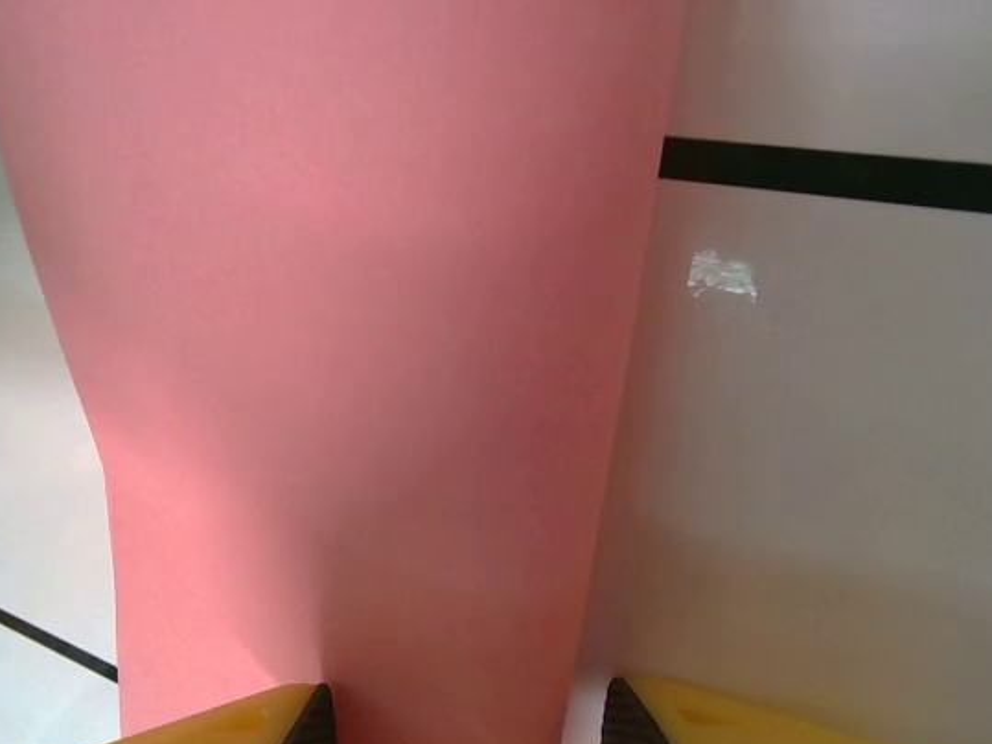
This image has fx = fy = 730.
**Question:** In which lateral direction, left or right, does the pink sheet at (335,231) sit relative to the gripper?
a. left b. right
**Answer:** a.

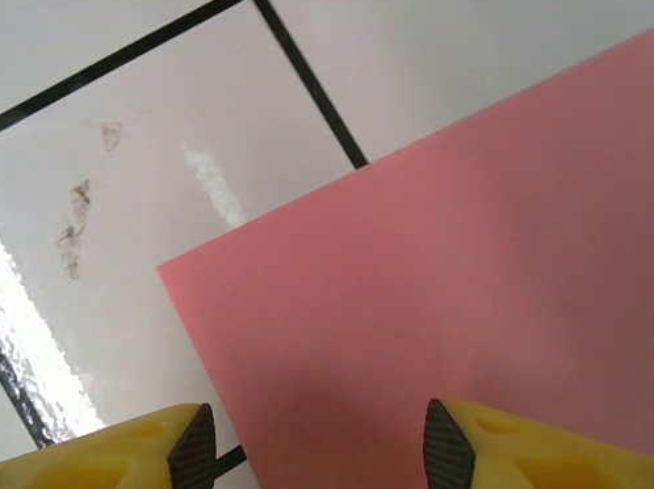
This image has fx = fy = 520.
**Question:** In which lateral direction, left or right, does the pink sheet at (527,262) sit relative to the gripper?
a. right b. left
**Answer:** a.

